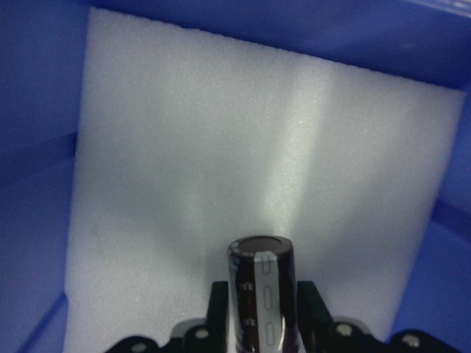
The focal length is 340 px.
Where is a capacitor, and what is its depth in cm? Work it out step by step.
Position in the image: (260, 259)
Endpoints: (231, 297), (294, 292)
Size in the image = √((294 − 231)² + (297 − 292)²) = 63 px
Physical size ≈ 2.7 cm
Distance from the camera = focal length × physical size / size in the image = 340 × 2.7 / 63 = 14.6 cm
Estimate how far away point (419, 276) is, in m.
0.187
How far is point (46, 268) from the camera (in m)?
0.161
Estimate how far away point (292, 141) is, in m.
0.173
